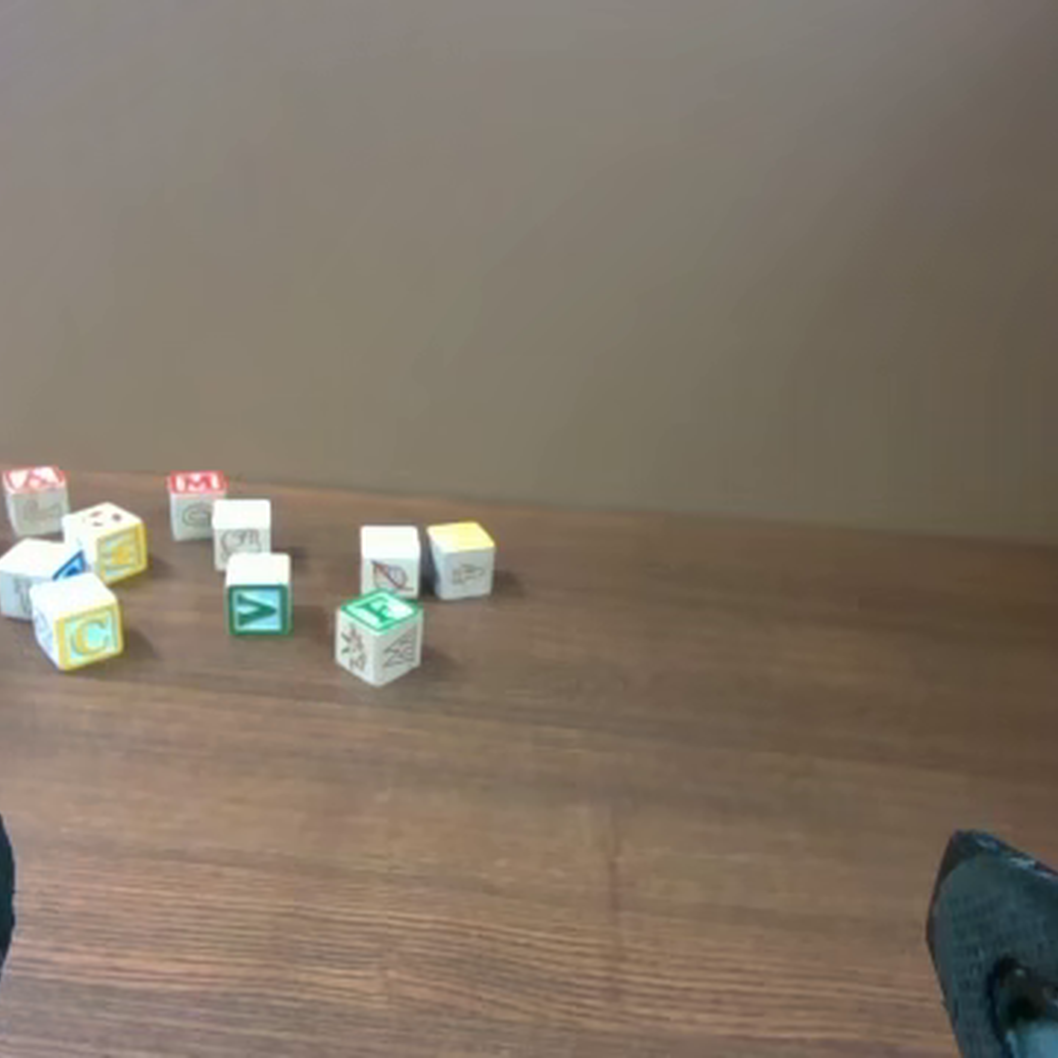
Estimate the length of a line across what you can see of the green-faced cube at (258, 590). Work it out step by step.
Actual span: about 3.9 cm
Opposite edges: (258, 553), (258, 633)
Span in pixels = 633 - 553 = 80 px
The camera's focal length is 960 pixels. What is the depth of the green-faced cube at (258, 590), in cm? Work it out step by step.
Distance from the camera = focal length * actual span / span in pixels = 960 * 3.9 / 80 = 46.8 cm
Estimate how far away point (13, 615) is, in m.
0.465
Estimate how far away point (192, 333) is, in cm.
60.0
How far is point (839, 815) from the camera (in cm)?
38.3
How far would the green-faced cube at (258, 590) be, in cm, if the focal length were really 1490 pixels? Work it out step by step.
Distance from the camera = focal length * actual span / span in pixels = 1490 * 3.9 / 80 = 72.6 cm
